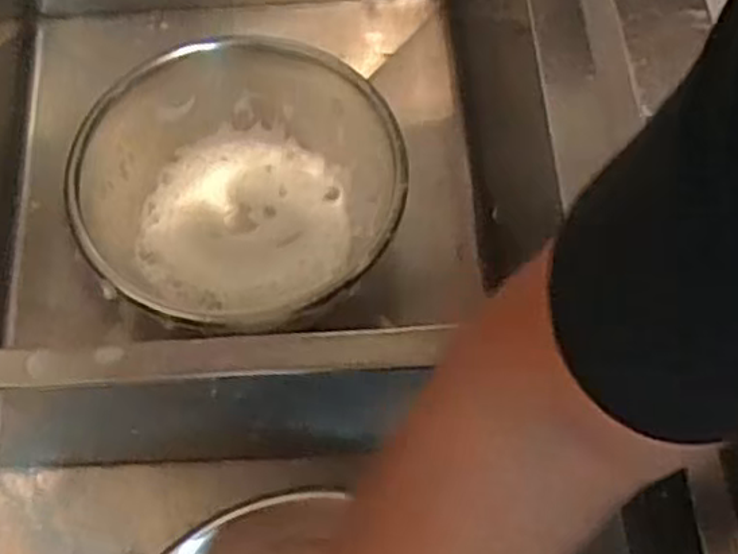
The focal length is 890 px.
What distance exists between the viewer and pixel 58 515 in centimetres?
68.5

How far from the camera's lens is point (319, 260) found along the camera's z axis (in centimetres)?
77.0

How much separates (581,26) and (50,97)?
1.590 ft

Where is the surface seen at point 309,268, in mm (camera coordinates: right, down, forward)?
(-52, -7, 767)

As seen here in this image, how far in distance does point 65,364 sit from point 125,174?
0.990 ft

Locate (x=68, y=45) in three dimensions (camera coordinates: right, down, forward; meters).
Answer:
(-0.294, -0.227, 0.842)

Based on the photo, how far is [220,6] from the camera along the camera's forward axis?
90.1 cm

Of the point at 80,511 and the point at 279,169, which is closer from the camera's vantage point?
the point at 80,511

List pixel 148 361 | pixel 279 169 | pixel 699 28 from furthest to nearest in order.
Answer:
1. pixel 279 169
2. pixel 699 28
3. pixel 148 361

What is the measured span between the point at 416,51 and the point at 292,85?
0.160 m

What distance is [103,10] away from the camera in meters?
0.880

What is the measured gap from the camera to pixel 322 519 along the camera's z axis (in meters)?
0.570

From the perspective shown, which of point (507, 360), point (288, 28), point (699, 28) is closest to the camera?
point (507, 360)

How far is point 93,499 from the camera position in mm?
690

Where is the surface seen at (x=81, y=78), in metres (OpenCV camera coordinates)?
(-0.276, -0.191, 0.830)

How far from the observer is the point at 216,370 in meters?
0.517

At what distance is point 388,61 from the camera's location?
2.873ft

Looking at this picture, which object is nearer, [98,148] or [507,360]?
[507,360]

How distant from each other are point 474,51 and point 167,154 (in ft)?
1.067

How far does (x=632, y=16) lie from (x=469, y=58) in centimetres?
30.2

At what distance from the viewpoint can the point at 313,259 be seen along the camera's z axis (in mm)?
772

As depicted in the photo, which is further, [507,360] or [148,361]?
[148,361]

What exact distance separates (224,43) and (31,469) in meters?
0.387
